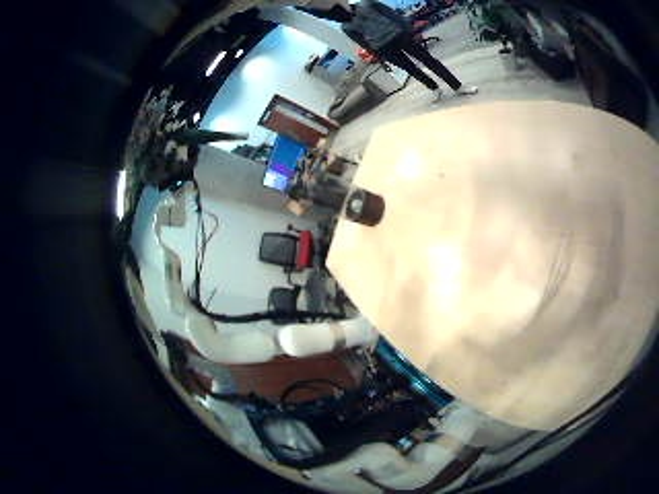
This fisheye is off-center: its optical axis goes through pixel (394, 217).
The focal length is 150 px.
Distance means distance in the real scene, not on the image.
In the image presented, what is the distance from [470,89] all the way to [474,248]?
1745mm

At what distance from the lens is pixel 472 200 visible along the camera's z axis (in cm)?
32.7

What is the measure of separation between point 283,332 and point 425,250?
46.9 cm

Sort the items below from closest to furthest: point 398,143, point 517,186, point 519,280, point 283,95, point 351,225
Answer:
point 519,280 < point 517,186 < point 398,143 < point 351,225 < point 283,95

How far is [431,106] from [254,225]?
9.549 ft

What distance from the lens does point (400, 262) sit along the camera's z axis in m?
0.426

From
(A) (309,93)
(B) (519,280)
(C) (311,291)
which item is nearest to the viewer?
(B) (519,280)

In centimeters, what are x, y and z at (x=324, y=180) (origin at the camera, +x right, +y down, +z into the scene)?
(-19.0, -10.0, 38.4)

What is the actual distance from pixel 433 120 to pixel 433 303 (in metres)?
0.556

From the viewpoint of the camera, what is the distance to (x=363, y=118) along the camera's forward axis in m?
2.821

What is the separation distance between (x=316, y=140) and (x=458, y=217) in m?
4.259

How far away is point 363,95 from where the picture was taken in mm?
2394

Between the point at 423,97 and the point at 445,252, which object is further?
the point at 423,97

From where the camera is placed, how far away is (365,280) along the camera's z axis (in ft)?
1.666

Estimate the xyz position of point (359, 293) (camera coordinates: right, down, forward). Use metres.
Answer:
(-0.130, 0.272, 0.514)

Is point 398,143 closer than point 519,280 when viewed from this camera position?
No

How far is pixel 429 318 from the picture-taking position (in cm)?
32.3

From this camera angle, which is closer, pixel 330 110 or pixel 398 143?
pixel 398 143

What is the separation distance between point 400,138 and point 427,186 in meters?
0.271

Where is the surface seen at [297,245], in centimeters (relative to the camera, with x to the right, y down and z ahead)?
(-145.2, 41.9, 203.2)

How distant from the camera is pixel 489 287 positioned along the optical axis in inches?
10.16

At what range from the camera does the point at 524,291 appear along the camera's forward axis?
0.692ft

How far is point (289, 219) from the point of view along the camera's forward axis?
2269mm
